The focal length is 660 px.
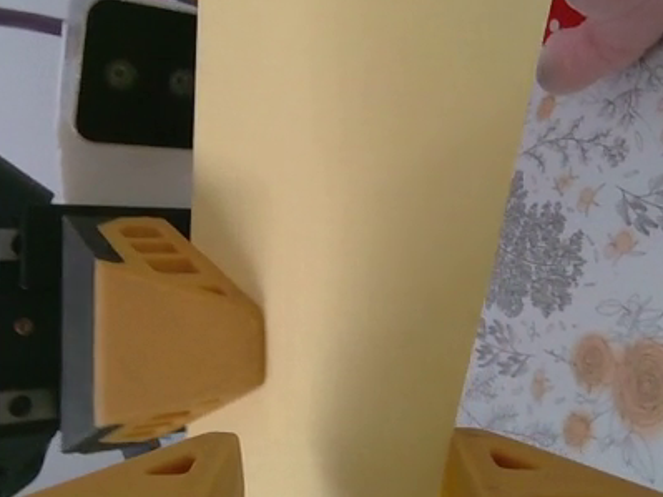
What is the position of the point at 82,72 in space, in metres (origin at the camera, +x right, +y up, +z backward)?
(-0.069, 0.049, -0.179)

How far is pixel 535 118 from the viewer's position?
46.9 centimetres

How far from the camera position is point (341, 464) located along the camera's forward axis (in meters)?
0.104

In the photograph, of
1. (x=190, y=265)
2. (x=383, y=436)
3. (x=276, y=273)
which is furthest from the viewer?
(x=190, y=265)

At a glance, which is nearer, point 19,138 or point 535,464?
point 535,464

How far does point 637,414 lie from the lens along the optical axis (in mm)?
323

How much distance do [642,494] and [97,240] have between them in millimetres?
118

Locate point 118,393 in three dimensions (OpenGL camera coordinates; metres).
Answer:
(-0.041, -0.028, -0.128)

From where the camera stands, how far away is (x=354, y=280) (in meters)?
0.099

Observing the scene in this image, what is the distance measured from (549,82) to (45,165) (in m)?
0.484

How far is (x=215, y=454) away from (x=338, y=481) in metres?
0.029

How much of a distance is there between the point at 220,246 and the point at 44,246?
63 mm

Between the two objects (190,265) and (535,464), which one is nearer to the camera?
(535,464)

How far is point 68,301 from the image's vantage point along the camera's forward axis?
0.149 m

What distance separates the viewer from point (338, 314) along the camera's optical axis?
102mm

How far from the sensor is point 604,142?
0.389 metres

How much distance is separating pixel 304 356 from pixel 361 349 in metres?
0.015

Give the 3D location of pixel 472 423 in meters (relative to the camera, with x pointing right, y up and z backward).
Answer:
(0.101, -0.124, -0.470)

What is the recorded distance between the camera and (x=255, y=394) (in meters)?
0.130

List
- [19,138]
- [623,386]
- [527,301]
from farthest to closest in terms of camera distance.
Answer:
[19,138]
[527,301]
[623,386]

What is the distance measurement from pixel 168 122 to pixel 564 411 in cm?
28.9

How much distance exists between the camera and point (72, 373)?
146mm
